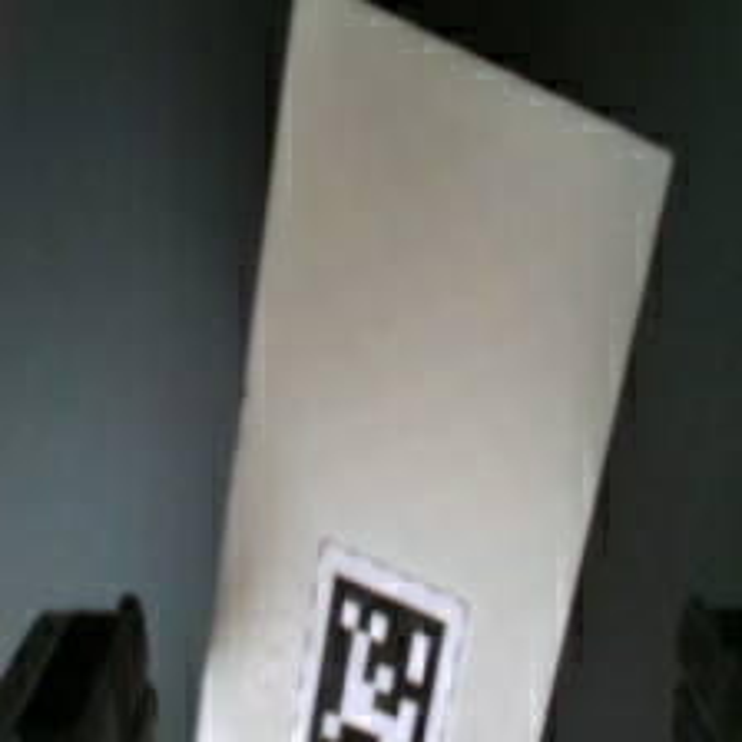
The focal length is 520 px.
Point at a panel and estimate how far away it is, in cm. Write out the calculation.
Position in the image: (432, 366)
Edge pixels: (251, 367), (615, 415)
Apparent span = √((615 − 251)² + (415 − 367)²) = 367 px
Physical span ≈ 6.0 cm
Distance = focal length × physical span ÷ apparent span = 520 × 6.0 ÷ 367 = 8.5 cm
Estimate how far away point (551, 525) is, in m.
0.089
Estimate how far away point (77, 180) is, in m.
0.112
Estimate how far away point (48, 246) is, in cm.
11.4
